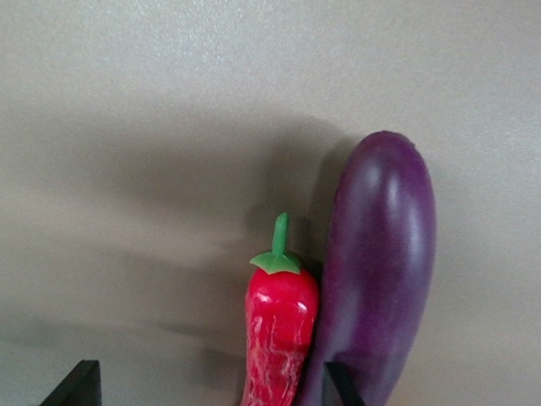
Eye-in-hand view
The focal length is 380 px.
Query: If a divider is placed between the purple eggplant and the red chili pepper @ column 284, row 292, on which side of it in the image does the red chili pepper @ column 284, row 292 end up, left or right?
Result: left
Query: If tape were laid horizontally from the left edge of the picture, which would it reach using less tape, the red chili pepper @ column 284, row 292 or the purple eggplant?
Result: the red chili pepper
